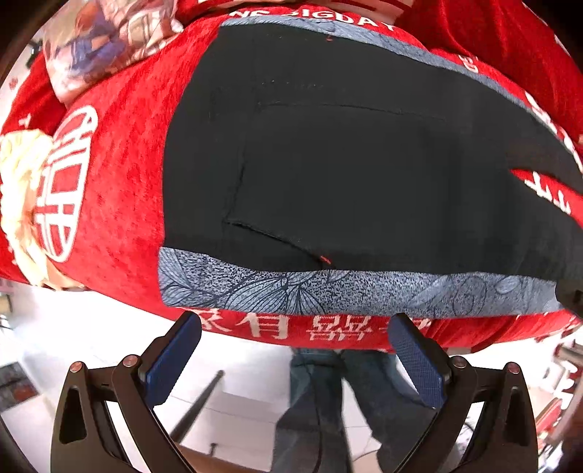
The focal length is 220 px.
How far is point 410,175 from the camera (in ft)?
0.564

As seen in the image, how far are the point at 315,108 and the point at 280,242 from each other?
5.00 inches

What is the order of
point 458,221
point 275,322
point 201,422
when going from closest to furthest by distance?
point 458,221
point 275,322
point 201,422

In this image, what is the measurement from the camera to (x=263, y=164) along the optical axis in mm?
177

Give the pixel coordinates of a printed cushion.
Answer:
(106, 40)

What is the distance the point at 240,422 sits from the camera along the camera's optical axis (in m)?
0.617

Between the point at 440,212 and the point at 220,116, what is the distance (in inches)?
8.73

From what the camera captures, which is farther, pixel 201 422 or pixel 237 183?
pixel 201 422

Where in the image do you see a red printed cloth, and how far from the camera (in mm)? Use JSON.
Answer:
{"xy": [120, 153], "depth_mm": 195}

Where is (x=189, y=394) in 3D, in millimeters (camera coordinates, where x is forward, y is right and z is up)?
(650, -394, -552)

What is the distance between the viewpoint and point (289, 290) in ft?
0.572

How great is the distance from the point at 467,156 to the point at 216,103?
265 millimetres

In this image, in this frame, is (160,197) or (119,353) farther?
(119,353)

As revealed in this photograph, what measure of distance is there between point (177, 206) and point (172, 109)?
0.126m

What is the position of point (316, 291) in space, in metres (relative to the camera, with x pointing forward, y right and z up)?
(0.174, 0.018, -0.034)

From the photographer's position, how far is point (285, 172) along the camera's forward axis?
0.579ft

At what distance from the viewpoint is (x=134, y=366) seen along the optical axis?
0.058 m

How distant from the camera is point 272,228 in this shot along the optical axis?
17.8 cm

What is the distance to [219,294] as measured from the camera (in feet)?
0.578
